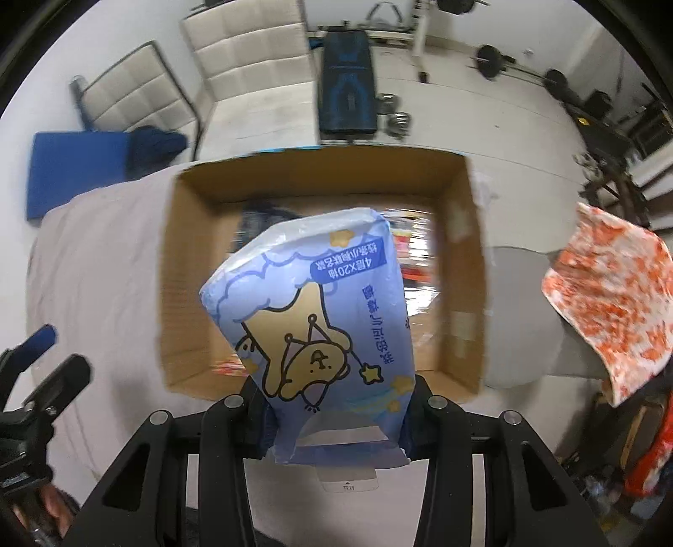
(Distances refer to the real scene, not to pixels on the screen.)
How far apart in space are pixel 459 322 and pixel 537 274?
58.8cm

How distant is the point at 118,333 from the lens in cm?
36.6

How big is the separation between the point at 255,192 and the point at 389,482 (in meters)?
0.477

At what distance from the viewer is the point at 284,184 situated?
319 millimetres

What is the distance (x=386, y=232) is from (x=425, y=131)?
1463 millimetres

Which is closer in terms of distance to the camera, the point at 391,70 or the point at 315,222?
the point at 315,222

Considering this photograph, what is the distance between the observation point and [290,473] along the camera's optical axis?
0.320 m

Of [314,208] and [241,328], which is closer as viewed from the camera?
[241,328]

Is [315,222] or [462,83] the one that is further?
[462,83]

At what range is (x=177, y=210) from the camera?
259mm

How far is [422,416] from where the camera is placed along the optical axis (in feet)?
0.245

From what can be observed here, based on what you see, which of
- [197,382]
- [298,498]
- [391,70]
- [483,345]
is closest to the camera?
[483,345]

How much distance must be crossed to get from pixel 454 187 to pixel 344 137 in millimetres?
1062

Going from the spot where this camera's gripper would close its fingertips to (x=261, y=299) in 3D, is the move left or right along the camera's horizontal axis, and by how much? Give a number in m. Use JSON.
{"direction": "left", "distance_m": 0.022}

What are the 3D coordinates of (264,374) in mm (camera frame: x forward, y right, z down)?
(77, -22, 28)

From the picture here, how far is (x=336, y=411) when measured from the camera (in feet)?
0.265

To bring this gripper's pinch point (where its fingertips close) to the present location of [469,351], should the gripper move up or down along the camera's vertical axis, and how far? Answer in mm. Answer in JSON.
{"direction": "down", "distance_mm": 38}

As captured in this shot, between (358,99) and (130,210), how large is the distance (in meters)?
1.174

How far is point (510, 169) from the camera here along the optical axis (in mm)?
1132

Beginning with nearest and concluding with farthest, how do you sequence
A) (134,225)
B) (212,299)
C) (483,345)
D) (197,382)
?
(212,299), (483,345), (197,382), (134,225)

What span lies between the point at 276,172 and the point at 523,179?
1511 mm

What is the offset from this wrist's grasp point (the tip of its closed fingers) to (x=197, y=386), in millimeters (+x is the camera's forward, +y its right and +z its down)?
(122, -159, 79)

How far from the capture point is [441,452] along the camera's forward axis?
0.180 feet

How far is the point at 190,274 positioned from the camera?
0.287 metres

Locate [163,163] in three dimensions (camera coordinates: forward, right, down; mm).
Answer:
(716, -623, -443)

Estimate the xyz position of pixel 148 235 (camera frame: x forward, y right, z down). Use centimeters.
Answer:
(38.5, -34.8, -9.3)

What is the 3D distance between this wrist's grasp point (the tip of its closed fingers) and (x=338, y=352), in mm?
55
